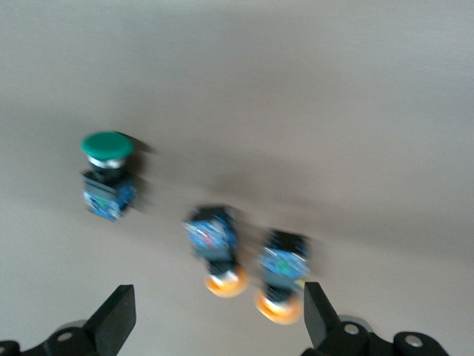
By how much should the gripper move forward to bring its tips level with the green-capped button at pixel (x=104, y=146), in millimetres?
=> 85
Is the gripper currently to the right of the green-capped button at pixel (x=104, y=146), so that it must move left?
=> yes
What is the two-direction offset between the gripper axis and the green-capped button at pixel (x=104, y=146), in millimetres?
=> left: 104; up: 84
